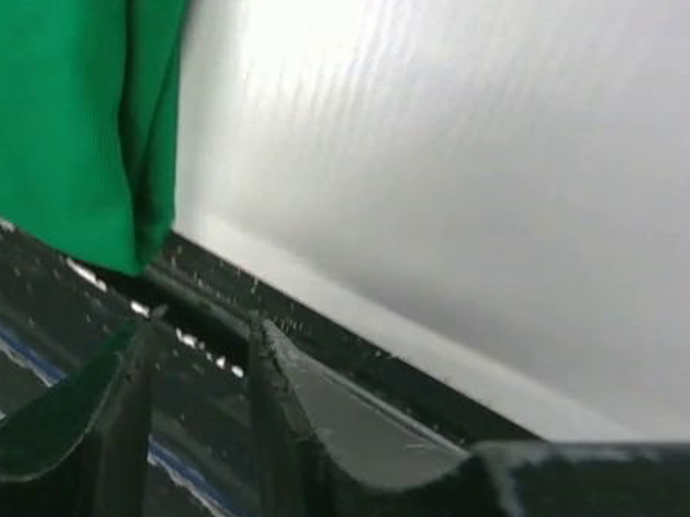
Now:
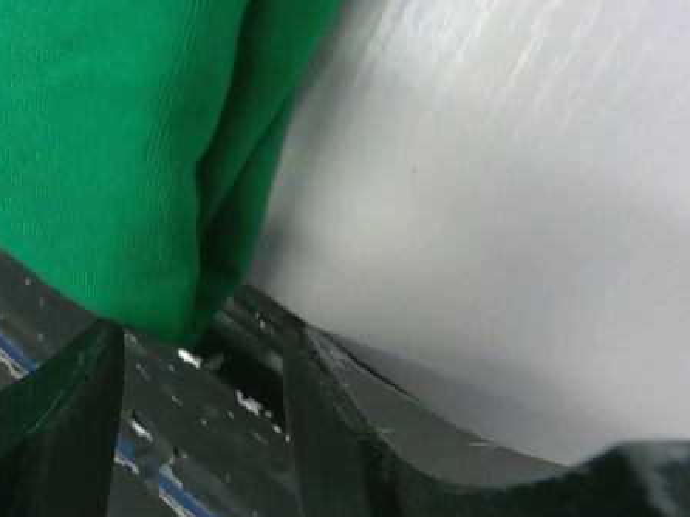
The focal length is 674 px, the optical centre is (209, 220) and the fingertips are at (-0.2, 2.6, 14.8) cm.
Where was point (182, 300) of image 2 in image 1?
[118, 231]
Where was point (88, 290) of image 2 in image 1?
[50, 221]
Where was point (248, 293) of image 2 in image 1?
[187, 254]
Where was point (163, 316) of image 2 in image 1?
[104, 245]
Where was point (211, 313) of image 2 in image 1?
[150, 253]
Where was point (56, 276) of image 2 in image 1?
[28, 217]
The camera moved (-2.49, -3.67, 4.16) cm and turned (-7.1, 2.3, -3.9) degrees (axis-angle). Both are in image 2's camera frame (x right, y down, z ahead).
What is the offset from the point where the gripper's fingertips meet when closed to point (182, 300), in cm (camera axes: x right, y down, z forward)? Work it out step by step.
Match in image 1: (118, 231)
Lens distortion: small
With the camera's turn undone = (118, 231) rotated by (7.1, -2.3, 3.9) degrees = (92, 140)
Shift in y = 140 - 300 = -160 px
Pixels from centre = 140 - 220 = -80 px
Depth = (focal length * move down - pixels from centre * move ahead) / shift = (674 * (-3.67) - (-80) * 4.16) / (-160) = (-2473.58 - (-332.8)) / (-160) = -2140.78 / (-160) = 13.4 cm
Right of the camera = (x - centre x) * depth / focal length = (182 - 209) * 13.4 / 674 = -0.5 cm
Down from the camera = (y - centre y) * depth / focal length = (300 - 220) * 13.4 / 674 = 1.6 cm
Offset = (right, down, depth) - fingertips = (-0.5, 1.6, 13.4) - (-0.2, 2.6, 14.8) = (-0.3, -1.0, -1.4) cm
Would the fingertips close on that exact spot? maybe
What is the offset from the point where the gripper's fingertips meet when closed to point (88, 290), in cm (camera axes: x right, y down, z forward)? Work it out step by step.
Match in image 1: (50, 221)
Lens distortion: small
With the camera's turn undone = (50, 221) rotated by (7.1, -2.3, 3.9) degrees = (23, 125)
Shift in y = 125 - 290 = -165 px
Pixels from centre = 125 - 220 = -95 px
Depth = (focal length * move down - pixels from centre * move ahead) / shift = (674 * (-3.67) - (-95) * 4.16) / (-165) = (-2473.58 - (-395.2)) / (-165) = -2078.38 / (-165) = 12.6 cm
Right of the camera = (x - centre x) * depth / focal length = (88 - 209) * 12.6 / 674 = -2.3 cm
Down from the camera = (y - centre y) * depth / focal length = (290 - 220) * 12.6 / 674 = 1.3 cm
Offset = (right, down, depth) - fingertips = (-2.3, 1.3, 12.6) - (-0.2, 2.6, 14.8) = (-2.1, -1.3, -2.2) cm
Would the fingertips close on that exact spot? no
